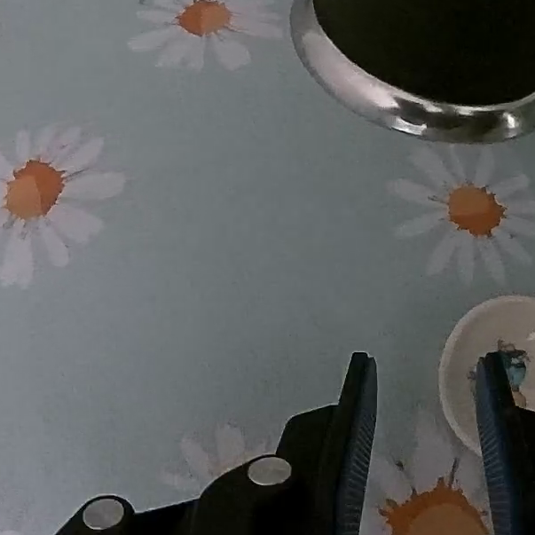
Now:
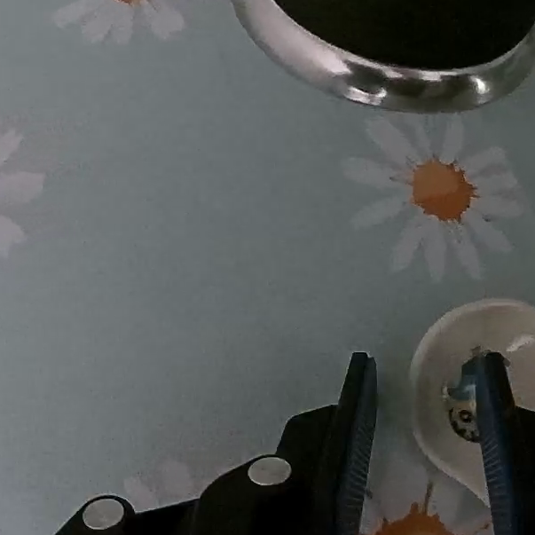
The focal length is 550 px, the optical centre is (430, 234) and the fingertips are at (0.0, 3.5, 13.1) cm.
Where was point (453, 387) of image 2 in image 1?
[479, 373]
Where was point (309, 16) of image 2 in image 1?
[361, 54]
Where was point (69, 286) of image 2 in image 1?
[144, 272]
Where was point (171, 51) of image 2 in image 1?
[239, 80]
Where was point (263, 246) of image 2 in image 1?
[317, 248]
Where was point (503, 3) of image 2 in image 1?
[531, 46]
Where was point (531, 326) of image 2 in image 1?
out of view
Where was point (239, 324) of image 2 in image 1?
[294, 311]
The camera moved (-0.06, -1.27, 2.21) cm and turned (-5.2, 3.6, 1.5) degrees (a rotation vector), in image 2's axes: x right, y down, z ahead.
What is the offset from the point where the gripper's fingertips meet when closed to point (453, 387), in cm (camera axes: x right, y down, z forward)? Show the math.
Same point in image 1: (479, 373)
Lens distortion: small
Without the rotation = (479, 373) rotated by (5.2, -3.6, -1.5) degrees = (447, 320)
Parallax in y = 320 - 387 = -67 px
Pixels from centre = 320 - 234 = 86 px
Depth = (focal length * move down - pixels from centre * move ahead) / parallax = (550 * (-1.27) - 86 * 2.21) / (-67) = (-698.5 - 190.06) / (-67) = -888.56 / (-67) = 13.3 cm
Right of the camera = (x - centre x) * depth / focal length = (453 - 430) * 13.3 / 550 = 0.6 cm
Down from the camera = (y - centre y) * depth / focal length = (387 - 234) * 13.3 / 550 = 3.7 cm
From the fingertips = (right, down, depth) - fingertips = (0.6, 3.7, 13.3) - (0.0, 3.5, 13.1) = (0.6, 0.2, 0.2) cm
Is that point where the fingertips would close? yes
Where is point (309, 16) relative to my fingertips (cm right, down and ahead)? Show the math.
Same point in image 1: (361, 54)
Lens distortion: too large to triangulate
Depth by eye ~ 15.4 cm
Right of the camera ~ -3.7 cm
Down from the camera ~ -6.6 cm
From the fingertips = (right, down, depth) - fingertips = (-3.7, -6.6, 15.4) - (0.0, 3.5, 13.1) = (-3.7, -10.1, 2.3) cm
Is that point where the fingertips would close? no
